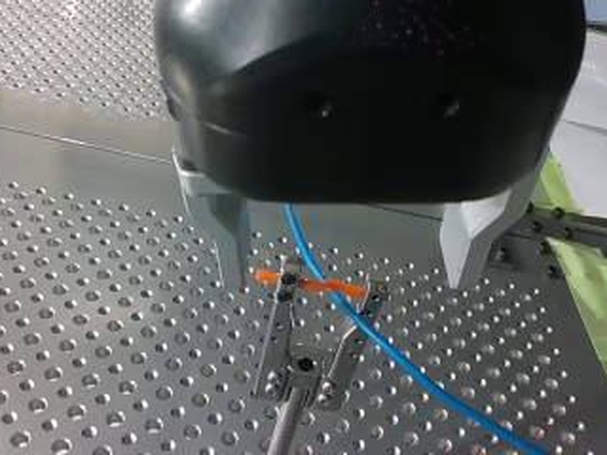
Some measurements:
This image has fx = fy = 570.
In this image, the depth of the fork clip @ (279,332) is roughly 18 cm.
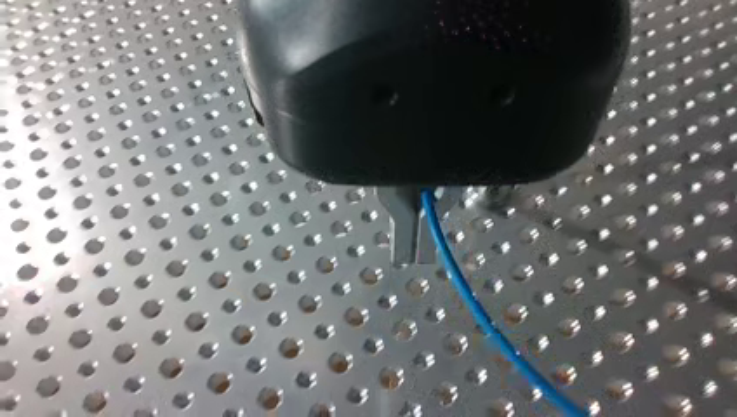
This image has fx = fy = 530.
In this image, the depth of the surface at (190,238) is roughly 23 cm.
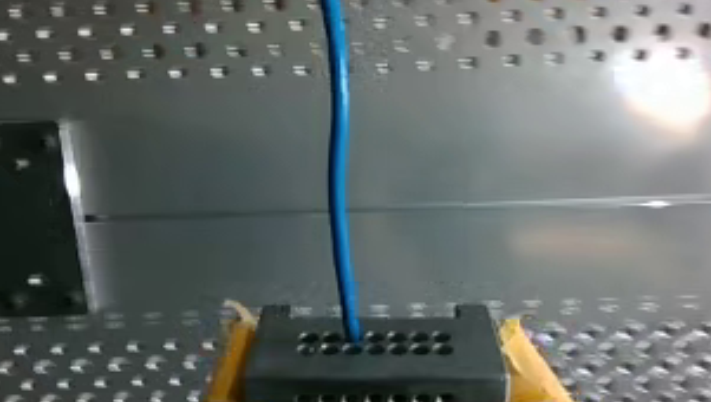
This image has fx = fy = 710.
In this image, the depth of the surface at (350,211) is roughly 36 cm.
